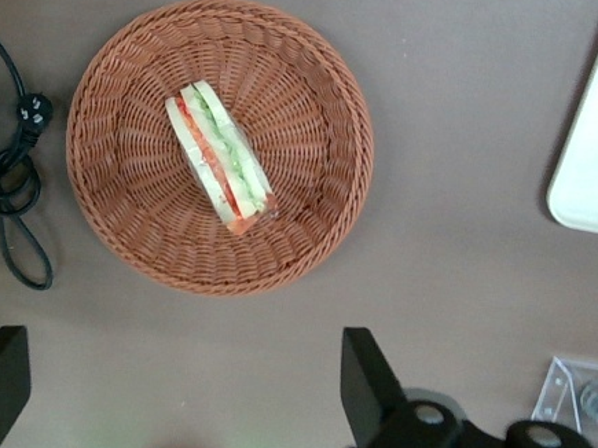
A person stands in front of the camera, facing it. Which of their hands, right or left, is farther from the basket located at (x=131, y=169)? left
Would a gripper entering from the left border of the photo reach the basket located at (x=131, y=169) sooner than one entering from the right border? yes
